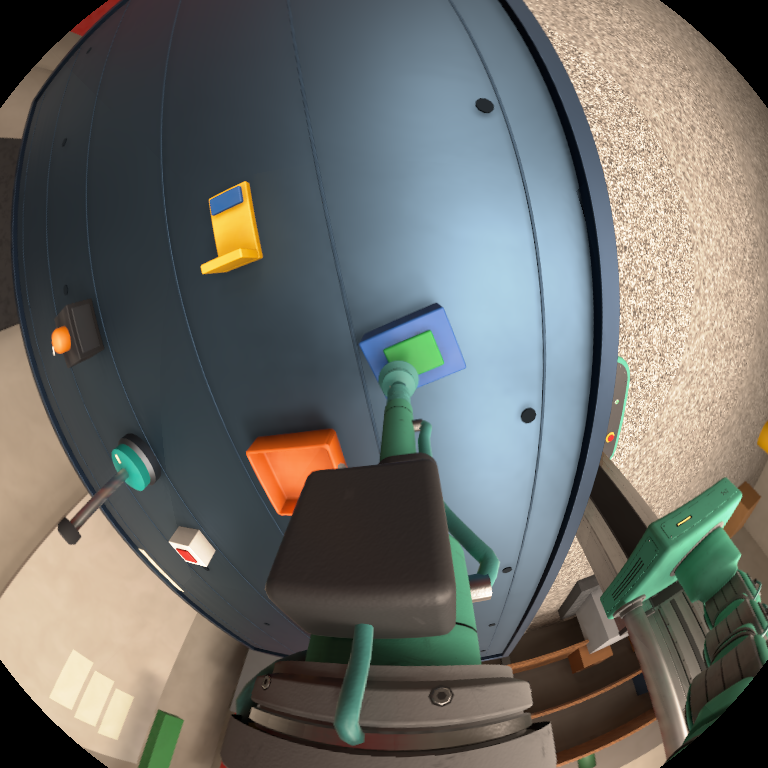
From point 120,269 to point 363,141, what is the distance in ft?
1.199

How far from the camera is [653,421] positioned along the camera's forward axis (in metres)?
1.153

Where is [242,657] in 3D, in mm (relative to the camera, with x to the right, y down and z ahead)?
(-2075, 4011, 2409)

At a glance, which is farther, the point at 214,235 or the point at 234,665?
the point at 234,665

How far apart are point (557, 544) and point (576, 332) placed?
14.96 inches

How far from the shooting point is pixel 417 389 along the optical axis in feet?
0.991

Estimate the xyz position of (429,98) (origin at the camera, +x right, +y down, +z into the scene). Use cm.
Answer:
(4.6, -28.8, 18.1)

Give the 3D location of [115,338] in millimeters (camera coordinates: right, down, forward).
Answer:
(-415, -70, 298)

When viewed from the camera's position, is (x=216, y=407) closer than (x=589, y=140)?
No

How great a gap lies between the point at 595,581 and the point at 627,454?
1.627 m

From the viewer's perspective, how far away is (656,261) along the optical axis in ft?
2.741

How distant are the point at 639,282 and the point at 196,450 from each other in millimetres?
1675

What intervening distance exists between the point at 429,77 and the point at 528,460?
1.545 ft

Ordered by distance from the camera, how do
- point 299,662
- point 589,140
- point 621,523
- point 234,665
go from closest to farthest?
point 299,662, point 589,140, point 621,523, point 234,665

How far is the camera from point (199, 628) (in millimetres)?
2047

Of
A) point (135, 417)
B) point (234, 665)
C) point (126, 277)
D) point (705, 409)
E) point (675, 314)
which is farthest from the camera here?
point (234, 665)

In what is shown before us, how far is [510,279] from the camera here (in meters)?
0.252

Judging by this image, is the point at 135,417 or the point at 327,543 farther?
the point at 135,417

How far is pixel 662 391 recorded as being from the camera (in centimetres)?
107.9

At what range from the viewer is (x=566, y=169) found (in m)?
0.197

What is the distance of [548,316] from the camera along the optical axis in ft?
0.860

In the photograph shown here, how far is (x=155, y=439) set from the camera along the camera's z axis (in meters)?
0.362

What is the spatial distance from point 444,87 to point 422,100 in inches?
1.27
